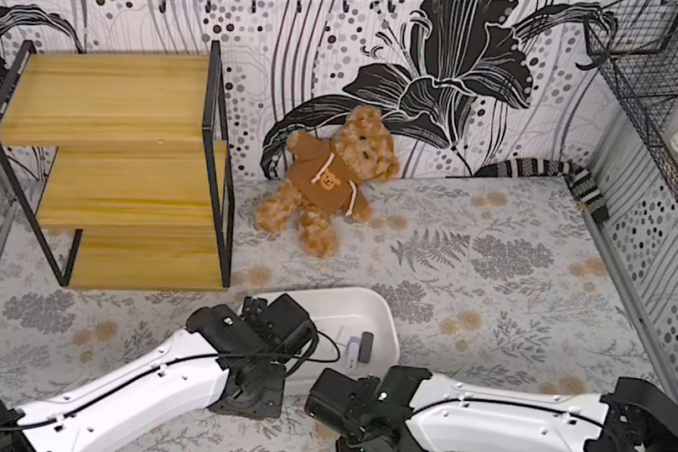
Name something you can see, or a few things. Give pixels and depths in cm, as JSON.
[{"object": "striped black white cloth", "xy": [582, 180], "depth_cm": 123.3}, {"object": "brown teddy bear", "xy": [328, 176], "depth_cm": 112.0}, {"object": "wooden shelf black metal frame", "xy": [126, 179], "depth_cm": 101.5}]
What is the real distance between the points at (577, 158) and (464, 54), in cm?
36.6
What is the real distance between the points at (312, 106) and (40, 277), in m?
0.583
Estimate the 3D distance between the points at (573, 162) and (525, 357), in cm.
46.9
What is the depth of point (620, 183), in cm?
118.8
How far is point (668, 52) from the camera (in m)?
0.997
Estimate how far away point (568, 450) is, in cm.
47.7
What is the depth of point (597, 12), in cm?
99.7
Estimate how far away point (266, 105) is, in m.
1.141
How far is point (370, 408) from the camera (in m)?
0.633
